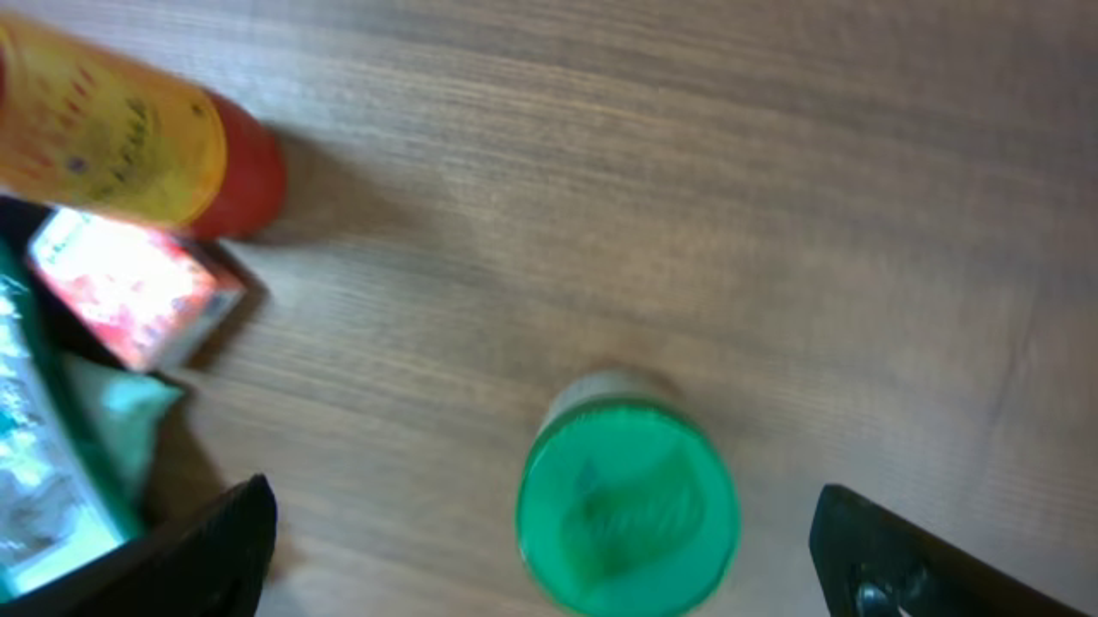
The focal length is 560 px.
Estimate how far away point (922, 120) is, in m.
0.23
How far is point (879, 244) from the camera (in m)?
0.23
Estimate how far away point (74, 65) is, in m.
0.15
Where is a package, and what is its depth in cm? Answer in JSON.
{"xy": [139, 283], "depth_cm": 23.6}
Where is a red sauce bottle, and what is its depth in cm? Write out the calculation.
Pixel: (127, 146)
Opposite edges: (100, 213), (156, 71)
Size in pixels = sqrt((156 - 100)^2 + (213 - 71)^2) = 153 px
Real size ≈ 5.1 cm
Distance = focal length * real size / size in pixels = 560 * 5.1 / 153 = 18.7 cm
